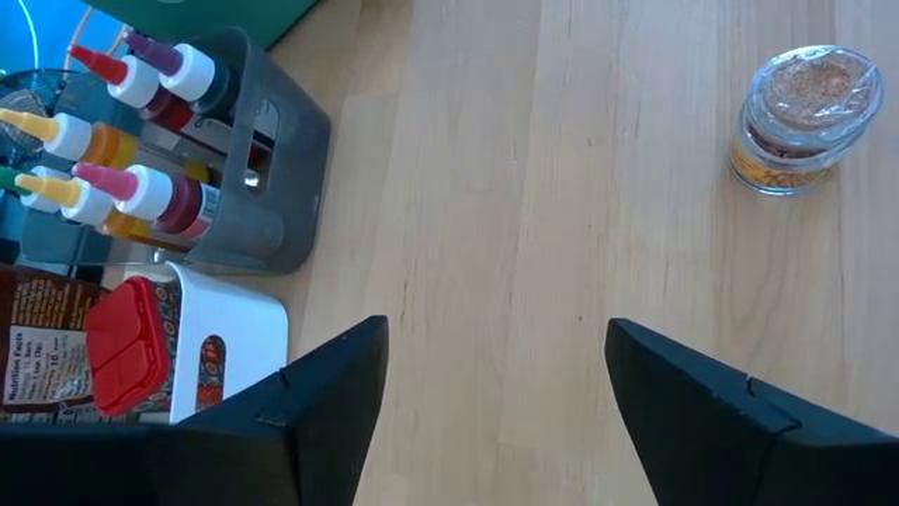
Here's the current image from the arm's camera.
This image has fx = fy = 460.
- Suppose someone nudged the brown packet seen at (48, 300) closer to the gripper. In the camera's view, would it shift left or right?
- Right.
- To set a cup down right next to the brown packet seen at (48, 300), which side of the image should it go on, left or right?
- Left.
